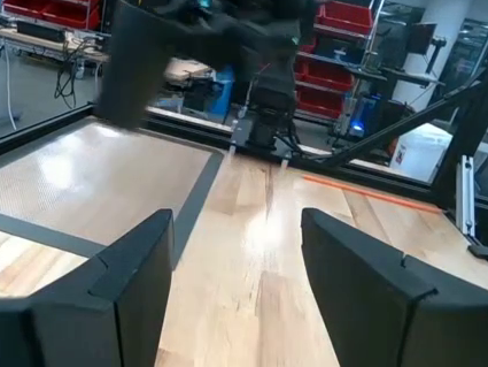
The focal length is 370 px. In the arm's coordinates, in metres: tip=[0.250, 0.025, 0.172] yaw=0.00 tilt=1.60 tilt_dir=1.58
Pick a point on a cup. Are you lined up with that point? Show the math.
Cup: at (137, 74)
Spot straight below the gripper: below the image
Gap right in the image ≈ -0.090 m
Gap up in the image ≈ 0.316 m
Image right, in the arm's axes = (cos(yaw), sin(yaw)) = (cos(0.00), sin(0.00)) = (1.000, 0.000)
Image up, in the arm's axes = (-sin(yaw), cos(yaw)) = (0.000, 1.000)
Move = gap right * image right + gap up * image up = -0.090 * (1.000, 0.000) + 0.316 * (0.000, 1.000) = (-0.090, 0.316) m
Goal = tip + move = (0.250, 0.025) + (-0.090, 0.316) = (0.160, 0.341) m
Distance to move = sqrt((-0.090)^2 + 0.316^2) = 0.329 m
Lined up (within 0.02 m)? 0.329 >= 0.02, so no
